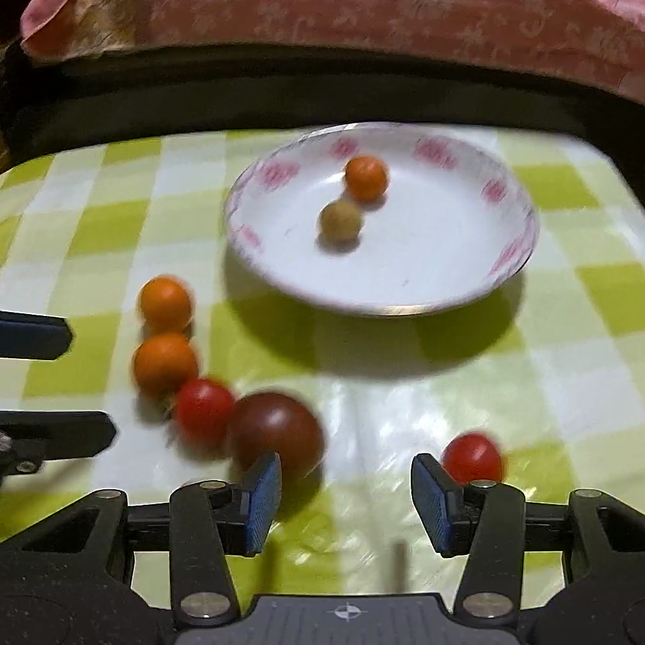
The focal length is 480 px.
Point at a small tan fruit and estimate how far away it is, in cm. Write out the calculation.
Location: (339, 221)
Opposite edges: (318, 221), (362, 221)
Span in the image = 362 - 318 = 44 px
True span: about 2.6 cm
Distance from the camera = focal length * true span / span in the image = 480 * 2.6 / 44 = 28.4 cm
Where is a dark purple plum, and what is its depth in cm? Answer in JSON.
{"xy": [276, 429], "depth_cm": 18.4}
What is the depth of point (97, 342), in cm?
25.0
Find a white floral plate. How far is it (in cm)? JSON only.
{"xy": [464, 267], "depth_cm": 27.4}
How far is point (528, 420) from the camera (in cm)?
22.3
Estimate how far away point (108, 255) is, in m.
0.293
